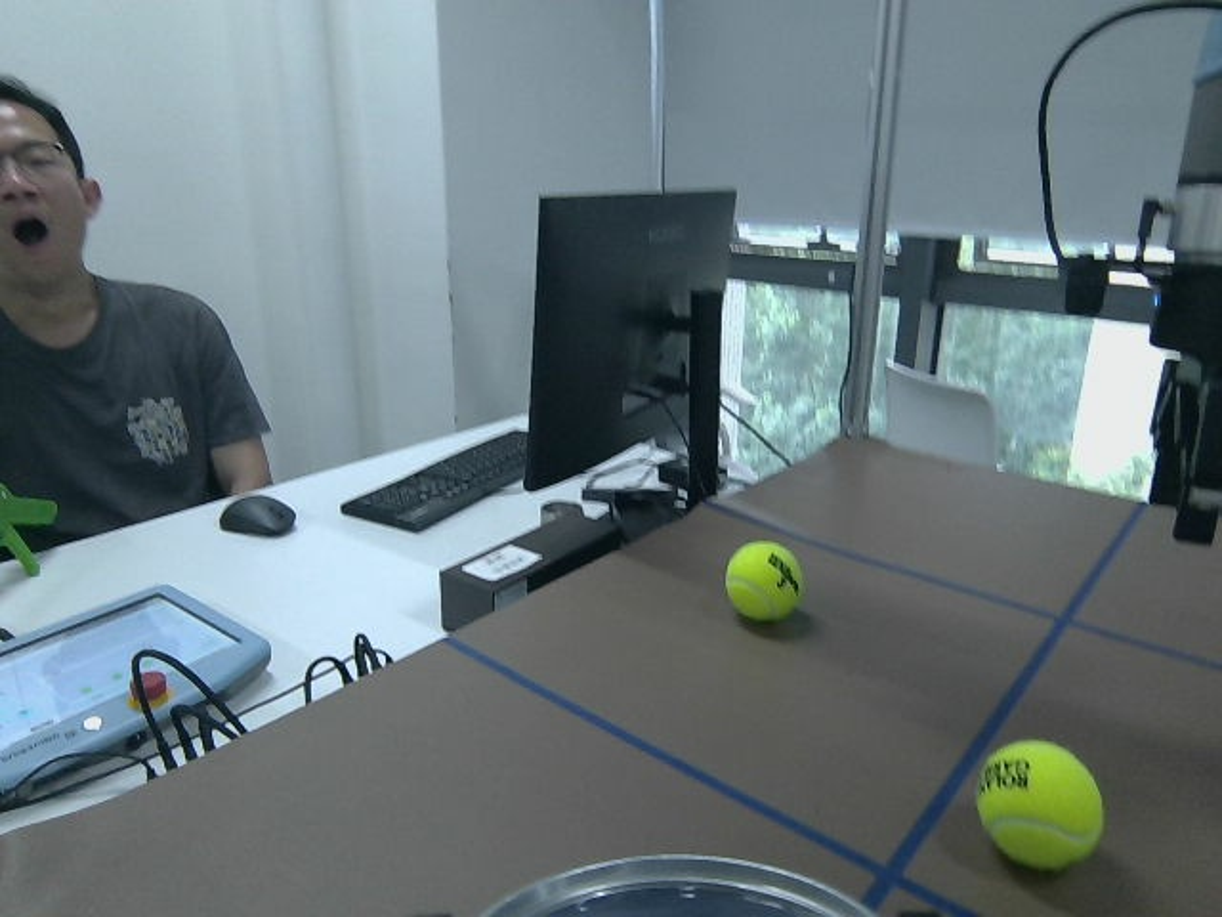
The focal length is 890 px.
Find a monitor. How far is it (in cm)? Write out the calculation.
Pixel: (631, 266)
Opposite edges: (624, 450), (637, 194)
Apparent span = sqrt((637 - 624)^2 + (450 - 194)^2) = 256 px
True span ≈ 31.8 cm
Depth = focal length * true span / apparent span = 890 * 31.8 / 256 = 110.6 cm
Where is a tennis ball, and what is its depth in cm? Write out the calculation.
Pixel: (1037, 793)
Opposite edges: (1039, 742), (1039, 868)
Apparent span = 868 - 742 = 126 px
True span ≈ 6.9 cm
Depth = focal length * true span / apparent span = 890 * 6.9 / 126 = 48.7 cm
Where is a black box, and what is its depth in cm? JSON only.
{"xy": [493, 577], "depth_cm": 93.6}
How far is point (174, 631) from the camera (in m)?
0.89
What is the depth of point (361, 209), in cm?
233.0
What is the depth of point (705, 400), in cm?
113.8
